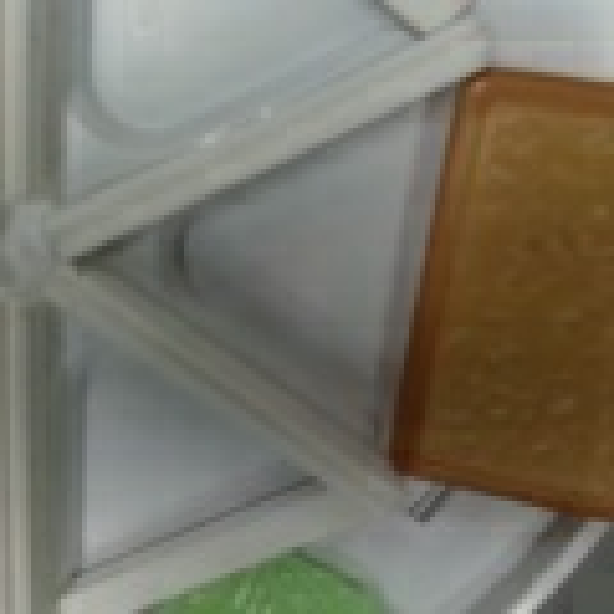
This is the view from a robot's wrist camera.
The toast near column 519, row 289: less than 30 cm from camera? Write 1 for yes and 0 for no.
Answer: 1
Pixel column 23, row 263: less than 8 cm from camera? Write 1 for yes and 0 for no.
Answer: 0
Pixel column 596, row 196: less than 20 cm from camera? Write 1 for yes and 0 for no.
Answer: 1
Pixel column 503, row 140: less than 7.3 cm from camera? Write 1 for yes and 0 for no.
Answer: 0
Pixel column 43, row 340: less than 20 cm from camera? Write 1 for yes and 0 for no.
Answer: 1
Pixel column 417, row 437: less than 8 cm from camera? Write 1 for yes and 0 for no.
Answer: 0
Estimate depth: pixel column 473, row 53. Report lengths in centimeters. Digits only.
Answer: 13.4
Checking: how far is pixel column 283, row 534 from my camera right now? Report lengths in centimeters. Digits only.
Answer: 17.5
